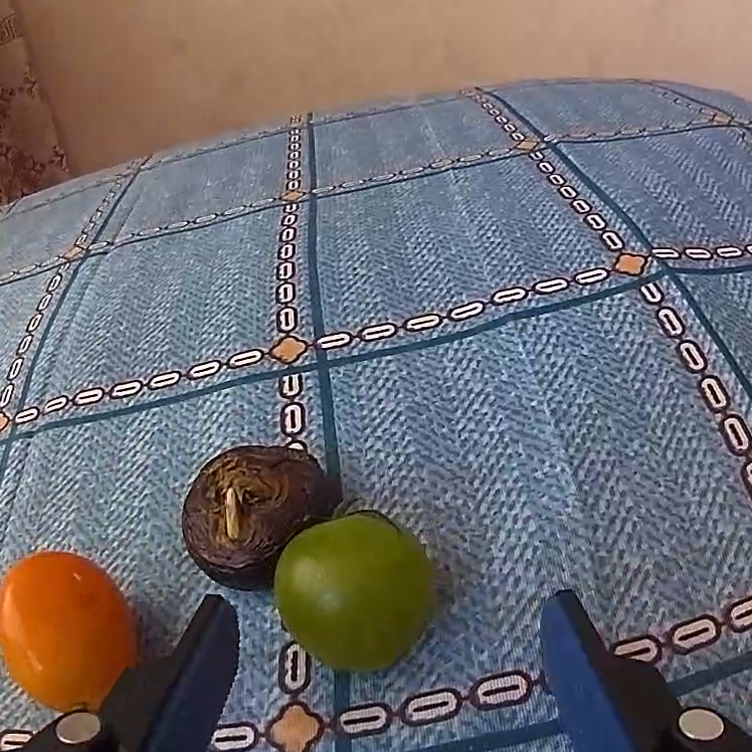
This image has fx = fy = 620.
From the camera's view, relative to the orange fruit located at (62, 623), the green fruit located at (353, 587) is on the right.
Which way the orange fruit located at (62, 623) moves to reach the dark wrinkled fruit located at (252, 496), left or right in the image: right.
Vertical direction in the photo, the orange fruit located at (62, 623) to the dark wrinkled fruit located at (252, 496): up.
